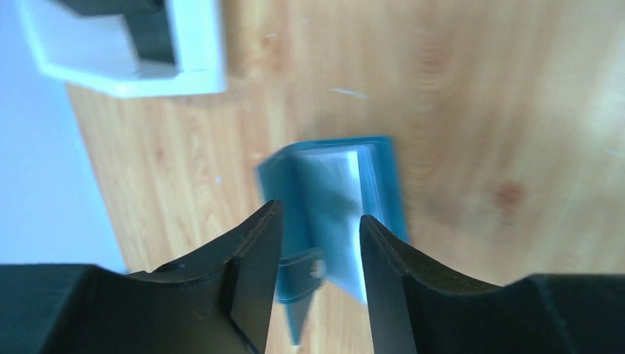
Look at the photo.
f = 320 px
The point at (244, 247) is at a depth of 97 mm.
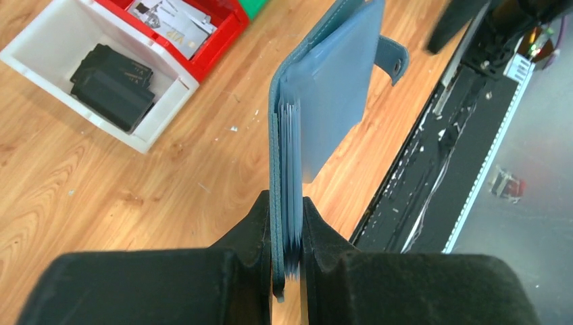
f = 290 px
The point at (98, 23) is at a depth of 385 mm.
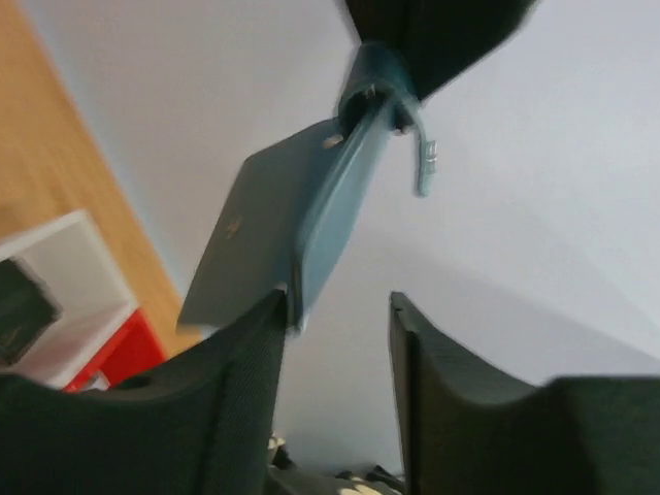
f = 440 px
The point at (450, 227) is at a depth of 732 mm.
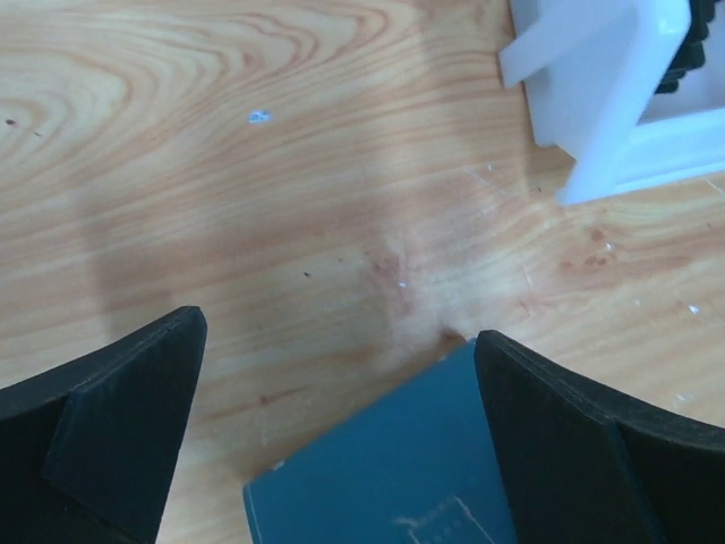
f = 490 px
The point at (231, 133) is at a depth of 180 mm.
